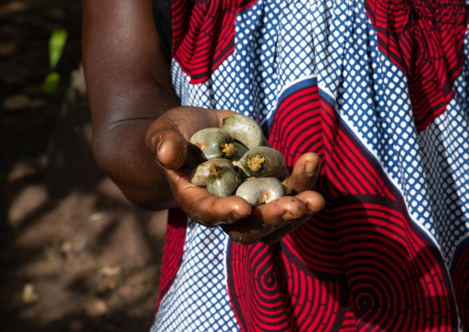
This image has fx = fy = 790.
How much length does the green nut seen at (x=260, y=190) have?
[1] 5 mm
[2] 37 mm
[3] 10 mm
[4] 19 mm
2
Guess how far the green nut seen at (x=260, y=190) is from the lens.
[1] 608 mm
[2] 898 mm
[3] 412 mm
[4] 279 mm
1
